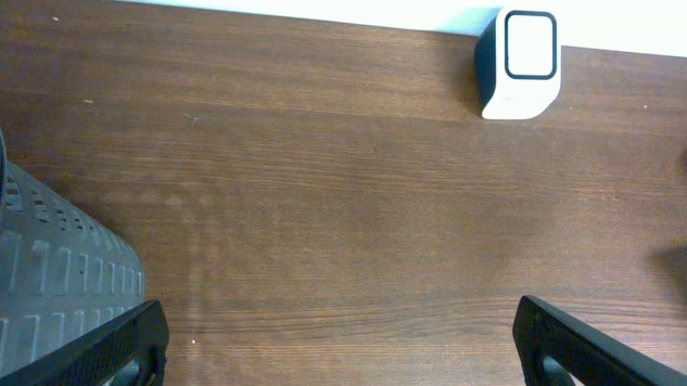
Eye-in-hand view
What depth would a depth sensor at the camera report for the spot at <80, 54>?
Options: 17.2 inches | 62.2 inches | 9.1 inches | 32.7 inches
17.2 inches
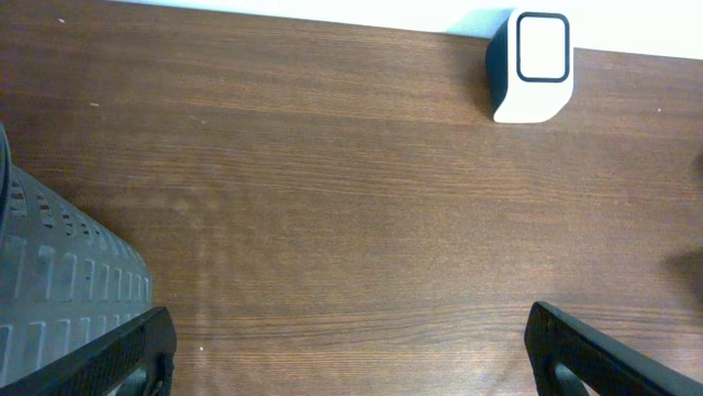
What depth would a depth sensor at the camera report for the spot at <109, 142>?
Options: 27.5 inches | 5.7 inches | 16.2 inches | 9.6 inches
16.2 inches
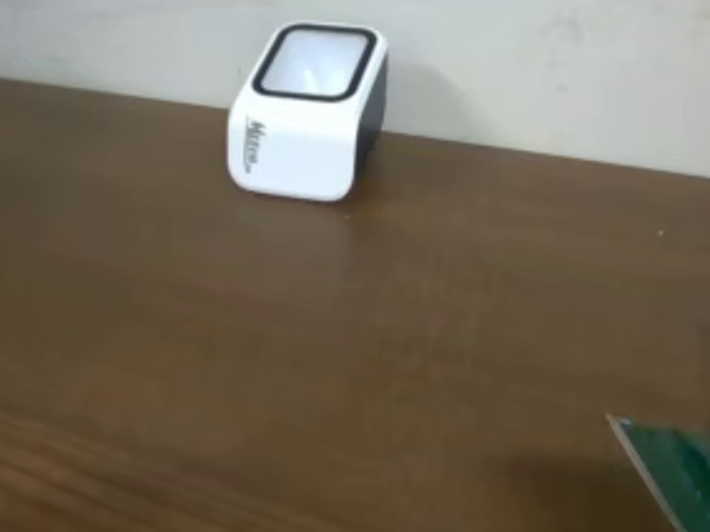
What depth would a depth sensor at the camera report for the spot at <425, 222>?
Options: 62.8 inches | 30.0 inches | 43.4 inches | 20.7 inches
20.7 inches
